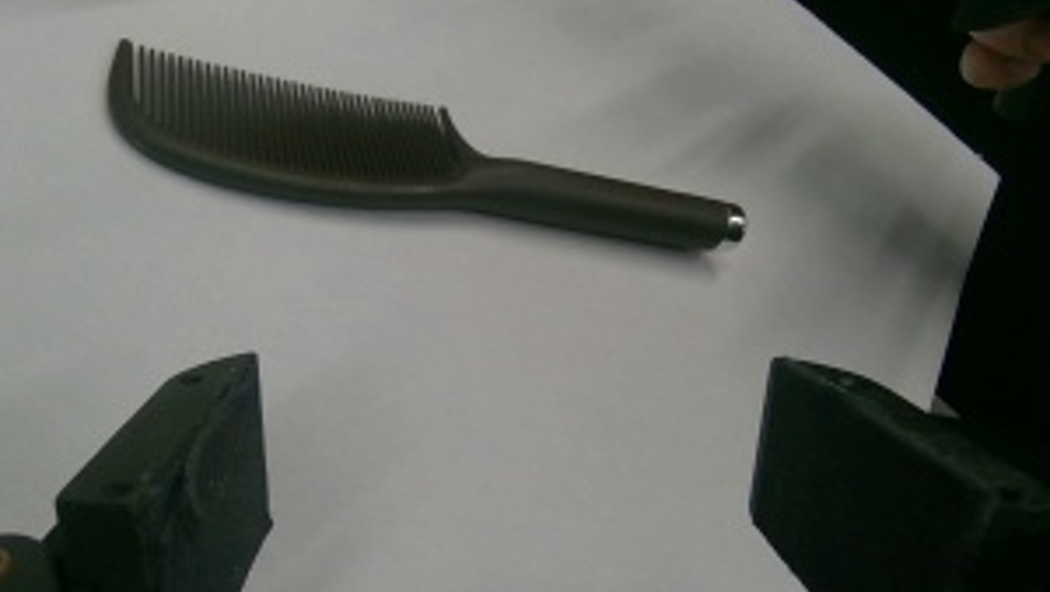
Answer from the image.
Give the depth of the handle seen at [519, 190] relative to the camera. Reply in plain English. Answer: Depth: 24.8 centimeters.
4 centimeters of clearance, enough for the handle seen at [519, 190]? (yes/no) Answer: Yes
